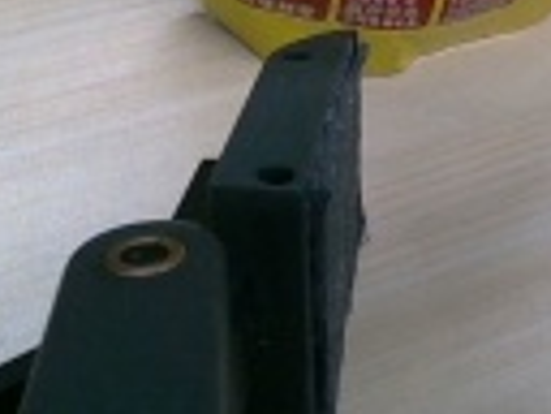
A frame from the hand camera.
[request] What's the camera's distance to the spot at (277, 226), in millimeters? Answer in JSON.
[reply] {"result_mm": 81}
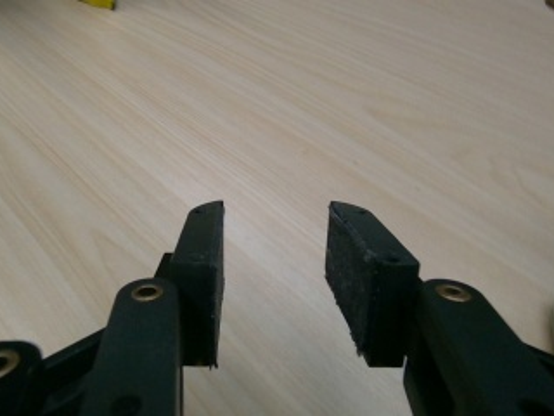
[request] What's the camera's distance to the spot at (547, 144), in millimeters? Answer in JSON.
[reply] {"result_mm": 238}
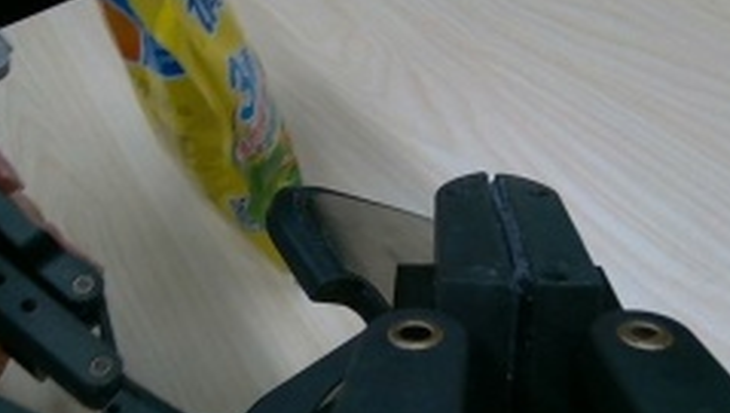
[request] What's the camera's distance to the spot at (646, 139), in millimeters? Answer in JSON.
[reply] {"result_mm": 301}
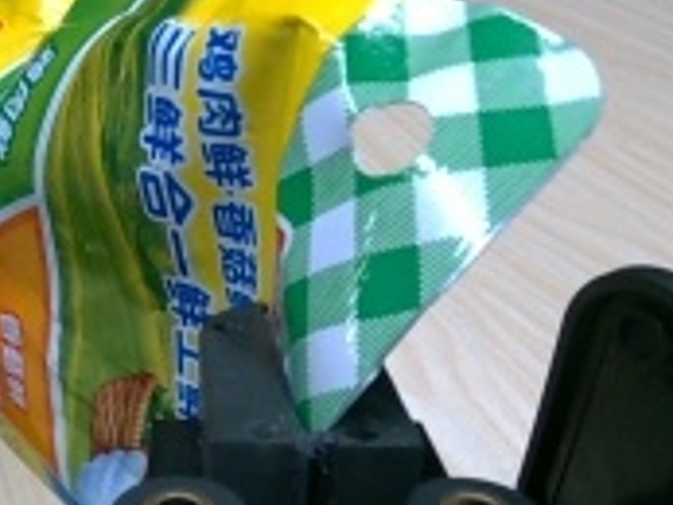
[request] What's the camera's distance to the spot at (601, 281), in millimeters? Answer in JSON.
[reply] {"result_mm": 132}
